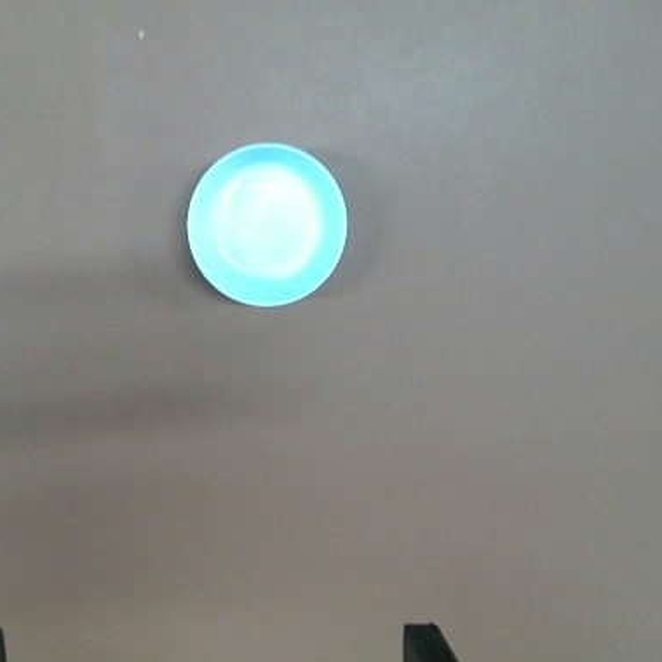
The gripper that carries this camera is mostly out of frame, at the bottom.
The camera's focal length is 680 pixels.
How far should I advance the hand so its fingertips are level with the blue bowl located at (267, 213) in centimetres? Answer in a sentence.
It's 39.5 centimetres.
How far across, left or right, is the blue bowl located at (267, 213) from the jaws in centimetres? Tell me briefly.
Should be 2.8 centimetres to the right.
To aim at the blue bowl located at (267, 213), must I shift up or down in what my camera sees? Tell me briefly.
Up, in the image.
